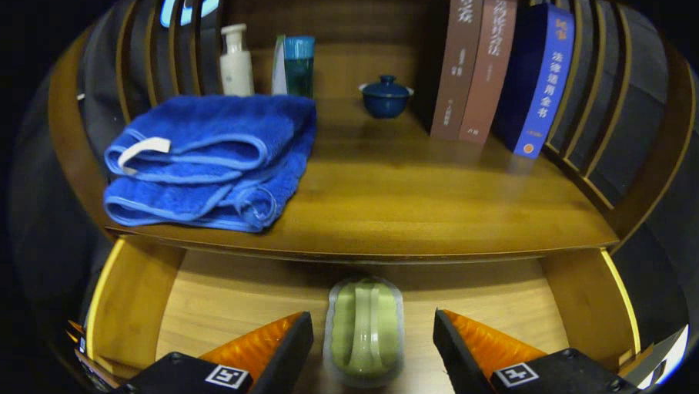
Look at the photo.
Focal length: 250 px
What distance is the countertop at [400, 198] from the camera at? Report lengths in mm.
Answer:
204
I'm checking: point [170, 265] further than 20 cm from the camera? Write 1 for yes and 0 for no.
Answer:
1
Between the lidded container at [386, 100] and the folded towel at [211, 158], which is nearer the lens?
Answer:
folded towel
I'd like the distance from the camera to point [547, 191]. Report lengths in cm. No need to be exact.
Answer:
21
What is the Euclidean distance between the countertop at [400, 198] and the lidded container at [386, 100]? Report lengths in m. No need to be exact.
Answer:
0.18
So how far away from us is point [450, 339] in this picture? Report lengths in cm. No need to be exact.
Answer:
10
